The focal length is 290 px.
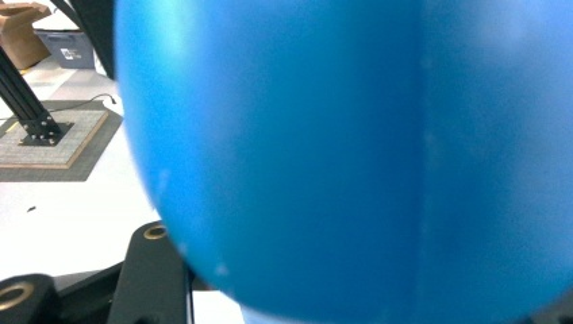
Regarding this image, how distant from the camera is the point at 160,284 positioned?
0.066 meters

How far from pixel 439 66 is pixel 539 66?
1.6 cm

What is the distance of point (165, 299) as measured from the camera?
6.2 centimetres

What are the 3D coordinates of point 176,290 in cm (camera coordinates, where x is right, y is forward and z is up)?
(-2.4, 6.4, -2.8)

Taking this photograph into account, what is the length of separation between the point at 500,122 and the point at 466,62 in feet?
0.036

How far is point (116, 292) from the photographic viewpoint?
6.4cm

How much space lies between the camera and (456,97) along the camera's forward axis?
4.6 cm

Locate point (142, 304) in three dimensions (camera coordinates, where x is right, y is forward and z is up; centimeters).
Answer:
(-3.0, 6.1, -3.0)

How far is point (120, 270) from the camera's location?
7.0cm

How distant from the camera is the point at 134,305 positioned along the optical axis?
61 millimetres

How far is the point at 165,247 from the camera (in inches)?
3.04

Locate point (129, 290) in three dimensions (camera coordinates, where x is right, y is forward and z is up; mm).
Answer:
(-35, 64, -29)

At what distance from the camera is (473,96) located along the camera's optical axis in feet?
0.151

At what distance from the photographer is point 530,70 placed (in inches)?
1.77
